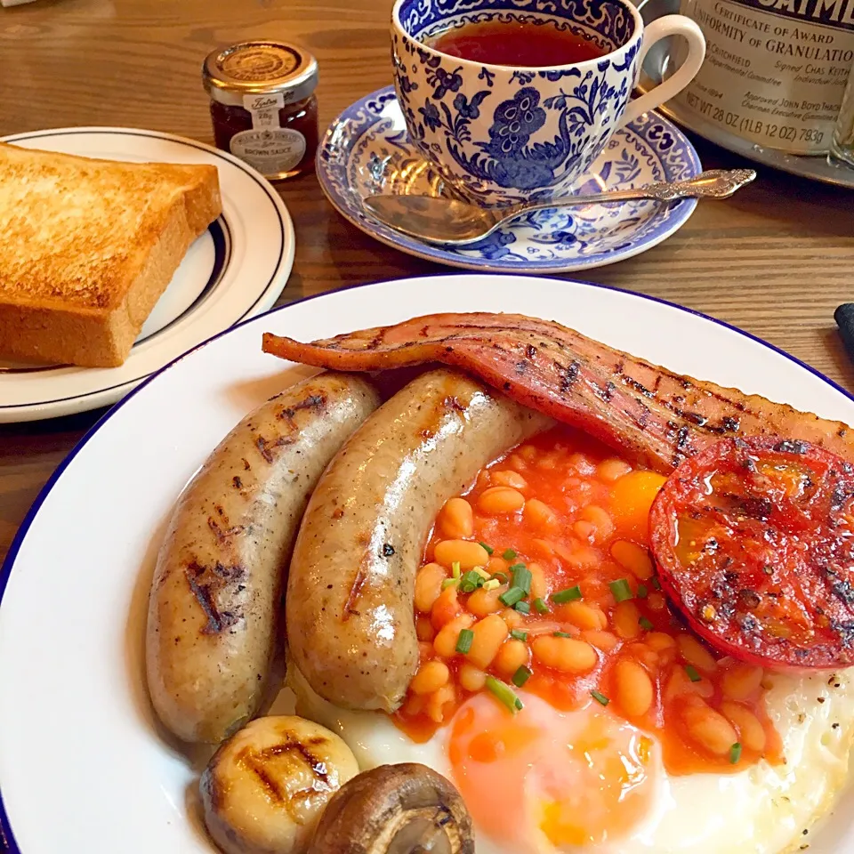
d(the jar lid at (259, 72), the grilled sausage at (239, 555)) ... 218 millimetres
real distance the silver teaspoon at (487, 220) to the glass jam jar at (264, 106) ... 97 millimetres
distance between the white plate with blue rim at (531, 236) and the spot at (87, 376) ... 163 millimetres
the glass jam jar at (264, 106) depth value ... 463 millimetres
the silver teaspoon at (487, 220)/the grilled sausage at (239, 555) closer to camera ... the grilled sausage
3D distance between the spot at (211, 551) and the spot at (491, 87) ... 182 millimetres
